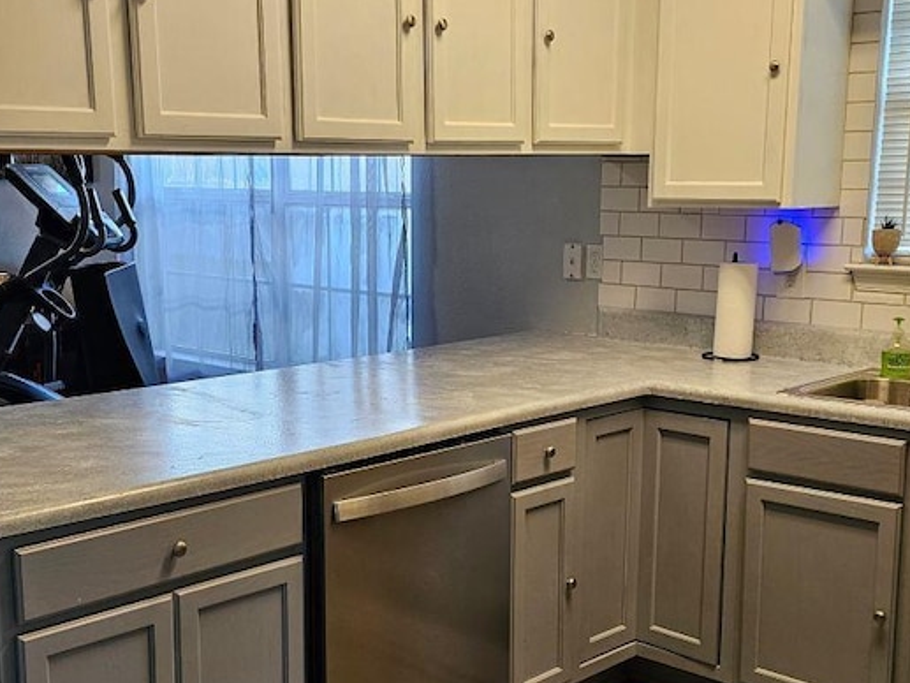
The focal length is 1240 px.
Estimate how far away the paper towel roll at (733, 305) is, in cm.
346.1
